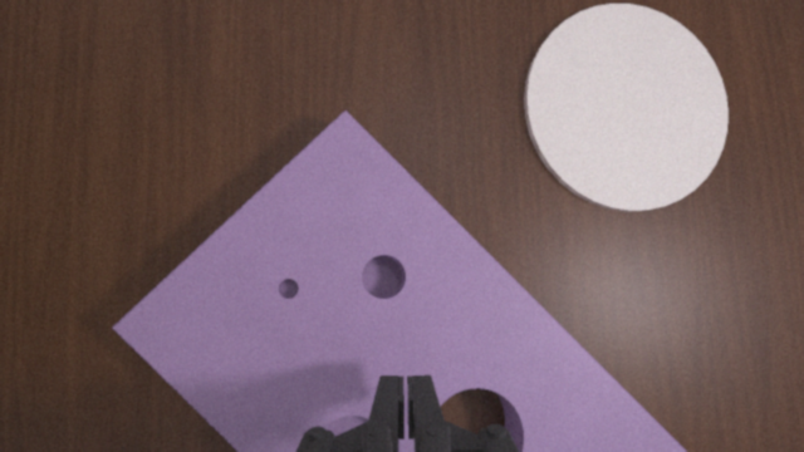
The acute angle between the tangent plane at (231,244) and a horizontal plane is 0 deg.
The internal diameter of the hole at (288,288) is 0.007 m.
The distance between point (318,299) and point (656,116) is 0.174 m.
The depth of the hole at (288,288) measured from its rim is 0.006 m.
